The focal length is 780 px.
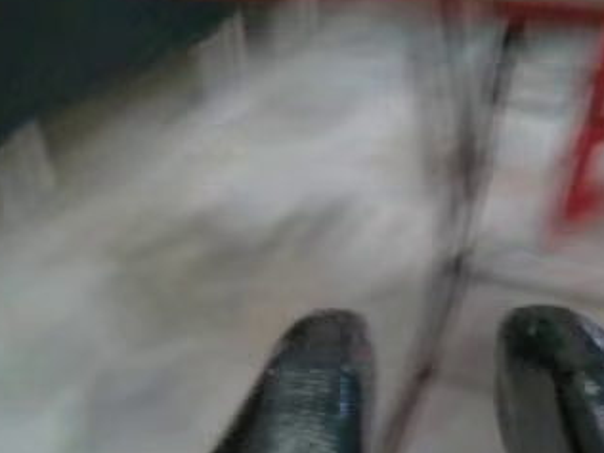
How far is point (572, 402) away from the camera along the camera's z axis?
0.070 metres

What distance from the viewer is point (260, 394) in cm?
7.4

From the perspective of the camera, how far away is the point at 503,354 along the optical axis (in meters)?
0.092

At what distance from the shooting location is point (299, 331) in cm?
9.2
